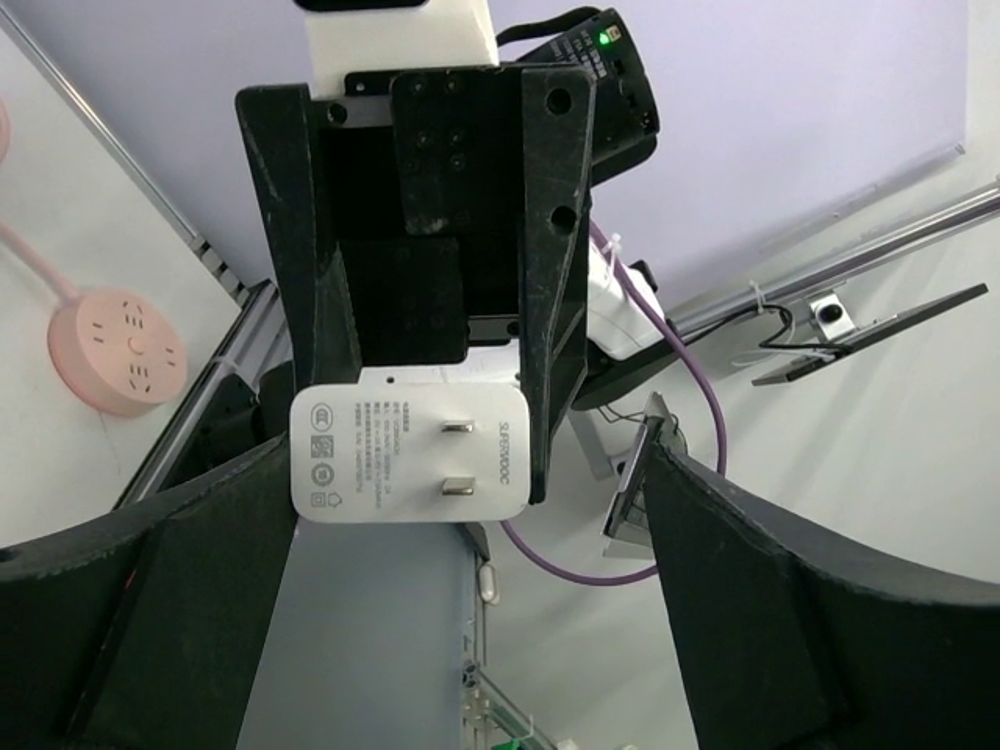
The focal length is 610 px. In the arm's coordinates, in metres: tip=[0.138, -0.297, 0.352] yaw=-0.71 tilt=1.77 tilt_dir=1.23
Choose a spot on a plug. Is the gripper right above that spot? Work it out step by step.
Plug: pixel (410, 455)
Where the gripper would land: left of the picture
Offset right in the picture ≈ -0.013 m (measured parallel to the ground, though from here the point appears right of the landing spot)
Offset up in the picture ≈ -0.012 m
Picture right, in the arm's axes = (cos(yaw), sin(yaw)) = (cos(-0.71), sin(-0.71)) = (0.758, -0.652)
Picture up, in the arm's axes = (-sin(yaw), cos(yaw)) = (0.652, 0.758)
Move = offset right · picture right + offset up · picture up = -0.013 · (0.758, -0.652) + (-0.012) · (0.652, 0.758) = (-0.018, -0.001) m
Target = tip + move = (0.138, -0.297) + (-0.018, -0.001) = (0.120, -0.298) m
Distance to move = √((-0.018)² + (-0.001)²) = 0.018 m
Lined up (within 0.02 m)? 0.018 < 0.02, so yes
